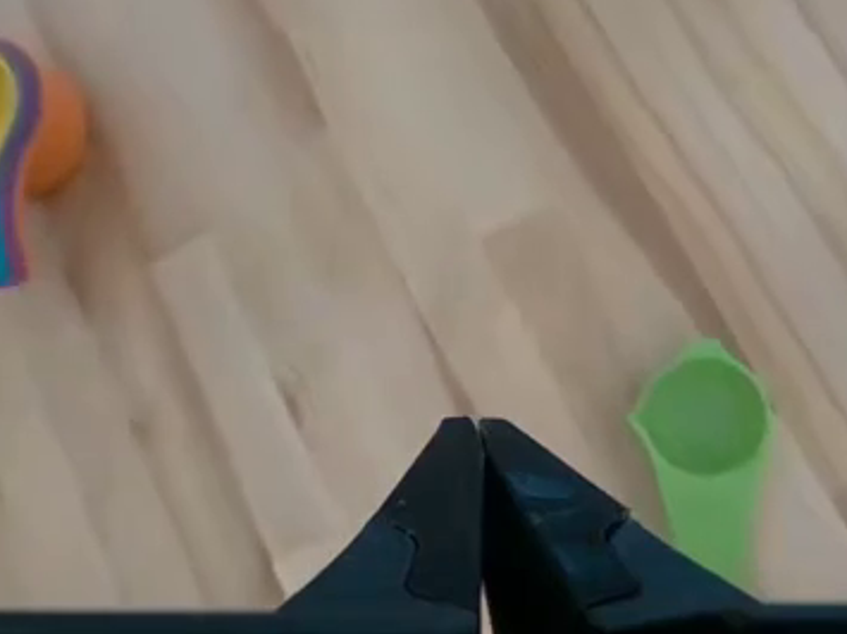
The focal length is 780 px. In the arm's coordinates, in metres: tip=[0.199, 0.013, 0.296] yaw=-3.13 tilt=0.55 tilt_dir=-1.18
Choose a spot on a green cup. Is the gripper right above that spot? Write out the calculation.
Green cup: pixel (702, 430)
Where the gripper would land: (558, 434)
Offset right in the image ≈ 0.071 m
Offset up in the image ≈ 0.002 m
Image right, in the arm's axes = (cos(yaw), sin(yaw)) = (cos(-3.13), sin(-3.13)) = (-1.000, -0.012)
Image up, in the arm's axes = (-sin(yaw), cos(yaw)) = (0.012, -1.000)
Move = offset right · image right + offset up · image up = 0.071 · (-1.000, -0.012) + 0.002 · (0.012, -1.000) = (-0.071, -0.003) m
Goal = tip + move = (0.199, 0.013) + (-0.071, -0.003) = (0.128, 0.010) m
Length of the move = √((-0.071)² + (-0.003)²) = 0.071 m
Lined up (within 0.02 m)? 0.071 ≥ 0.02, so no
